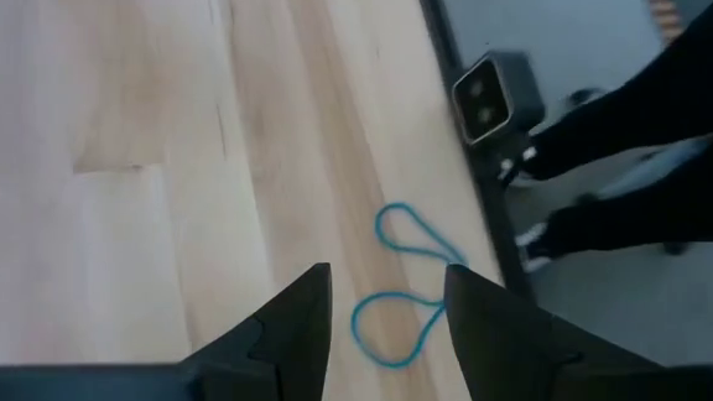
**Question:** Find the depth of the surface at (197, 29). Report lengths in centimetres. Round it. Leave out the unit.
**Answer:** 24

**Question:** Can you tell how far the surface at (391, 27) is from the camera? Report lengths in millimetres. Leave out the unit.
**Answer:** 281

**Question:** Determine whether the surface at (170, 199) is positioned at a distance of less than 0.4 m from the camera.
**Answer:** Yes

